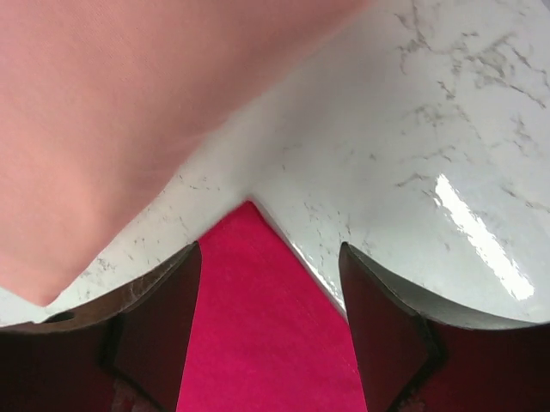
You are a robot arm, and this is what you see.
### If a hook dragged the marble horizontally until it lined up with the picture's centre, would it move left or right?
Left.

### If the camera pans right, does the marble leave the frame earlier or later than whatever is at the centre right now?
Later.

